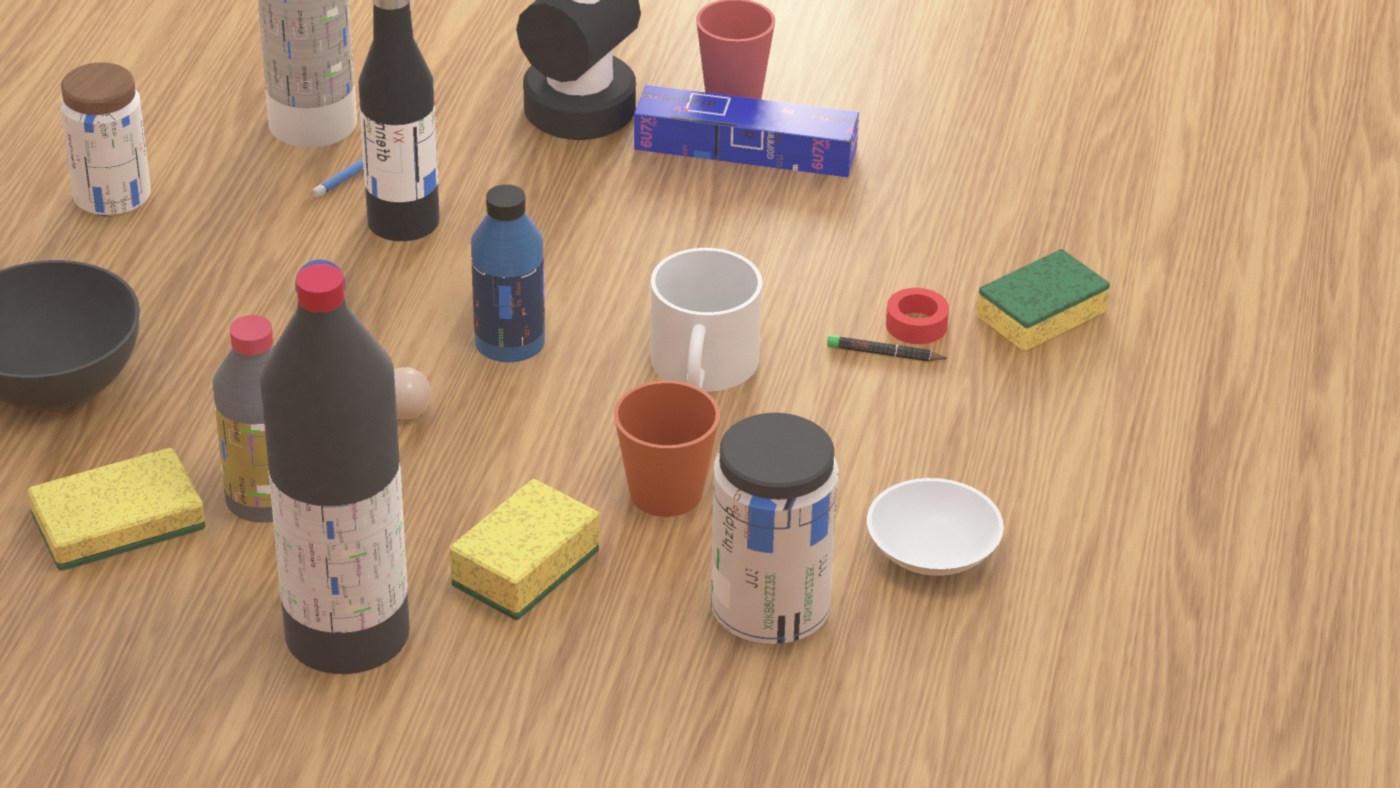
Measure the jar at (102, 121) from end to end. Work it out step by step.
True span ≈ 12.6 cm
Edges: (95, 63), (114, 215)
Span in pixels = sqrt((114 - 95)^2 + (215 - 63)^2) = 153 px
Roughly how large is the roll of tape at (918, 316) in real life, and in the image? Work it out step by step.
True span ≈ 4.9 cm
Edges: (886, 316), (948, 316)
Span in pixels = 948 - 886 = 62 px
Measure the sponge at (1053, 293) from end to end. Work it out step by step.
True span ≈ 9.8 cm
Edges: (989, 325), (1096, 273)
Span in pixels = sqrt((1096 - 989)^2 + (325 - 273)^2) = 119 px
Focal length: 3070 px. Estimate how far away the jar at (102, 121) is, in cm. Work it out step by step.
Depth = focal length * true span / span in pixels = 3070 * 12.6 / 153 = 252.8 cm
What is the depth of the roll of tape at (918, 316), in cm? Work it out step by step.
Depth = focal length * true span / span in pixels = 3070 * 4.9 / 62 = 242.6 cm
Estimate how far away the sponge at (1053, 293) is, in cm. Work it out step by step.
Depth = focal length * true span / span in pixels = 3070 * 9.8 / 119 = 252.8 cm
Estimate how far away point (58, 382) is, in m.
2.283
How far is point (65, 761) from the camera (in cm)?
205.9
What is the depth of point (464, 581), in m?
2.185
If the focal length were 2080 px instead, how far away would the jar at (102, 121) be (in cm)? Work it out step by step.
Depth = focal length * true span / span in pixels = 2080 * 12.6 / 153 = 171.3 cm
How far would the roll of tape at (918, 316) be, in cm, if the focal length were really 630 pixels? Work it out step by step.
Depth = focal length * true span / span in pixels = 630 * 4.9 / 62 = 49.8 cm
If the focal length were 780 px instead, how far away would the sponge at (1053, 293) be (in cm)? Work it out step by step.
Depth = focal length * true span / span in pixels = 780 * 9.8 / 119 = 64.2 cm
